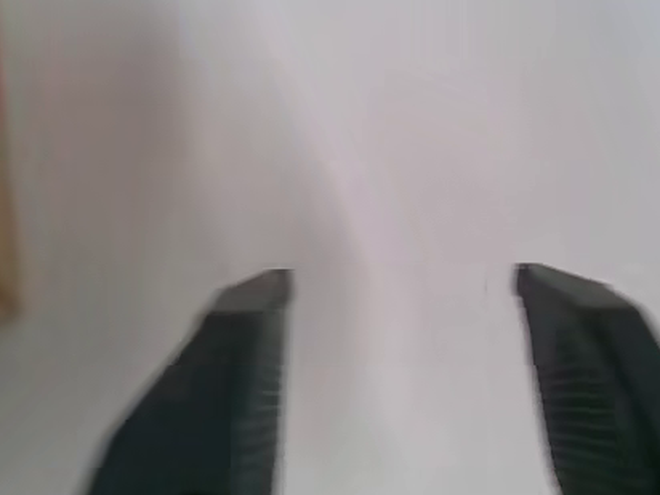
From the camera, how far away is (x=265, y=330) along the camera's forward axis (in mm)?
78

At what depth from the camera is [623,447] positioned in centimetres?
6.2

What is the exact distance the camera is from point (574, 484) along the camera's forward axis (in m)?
0.074

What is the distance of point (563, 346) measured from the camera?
3.08 inches

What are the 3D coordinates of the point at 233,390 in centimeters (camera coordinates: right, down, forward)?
(-1.0, 1.5, 6.7)

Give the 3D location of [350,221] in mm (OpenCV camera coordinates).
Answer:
(6, -7, 175)

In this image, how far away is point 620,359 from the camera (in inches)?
2.64

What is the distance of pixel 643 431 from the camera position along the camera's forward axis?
6.0cm

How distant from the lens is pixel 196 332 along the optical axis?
0.242 feet

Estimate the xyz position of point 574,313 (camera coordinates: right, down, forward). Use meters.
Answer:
(0.030, 0.008, 0.075)

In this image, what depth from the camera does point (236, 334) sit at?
74mm

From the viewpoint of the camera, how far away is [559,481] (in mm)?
80
